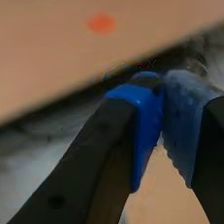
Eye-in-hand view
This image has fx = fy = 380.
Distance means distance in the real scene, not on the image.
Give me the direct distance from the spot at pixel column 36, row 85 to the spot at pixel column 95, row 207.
A straight line from the spot at pixel column 36, row 85 to the spot at pixel column 95, row 207 would be 34.0 centimeters long.

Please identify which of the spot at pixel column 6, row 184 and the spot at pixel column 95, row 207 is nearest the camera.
Of the two, the spot at pixel column 6, row 184 and the spot at pixel column 95, row 207, the one nearest the camera is the spot at pixel column 95, row 207.

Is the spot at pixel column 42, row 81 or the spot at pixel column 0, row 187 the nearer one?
Of the two, the spot at pixel column 42, row 81 and the spot at pixel column 0, row 187, the one nearest the camera is the spot at pixel column 42, row 81.

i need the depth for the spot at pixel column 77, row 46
The distance from the camera to the spot at pixel column 77, row 46 comes out to 39.5 centimeters.

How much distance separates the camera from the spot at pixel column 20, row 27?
Along the camera's viewing axis, the spot at pixel column 20, row 27 is 40.3 centimeters out.

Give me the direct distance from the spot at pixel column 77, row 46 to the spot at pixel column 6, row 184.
The distance separating the spot at pixel column 77, row 46 and the spot at pixel column 6, row 184 is roughly 40.3 centimeters.

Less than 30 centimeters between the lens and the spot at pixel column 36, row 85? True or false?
false

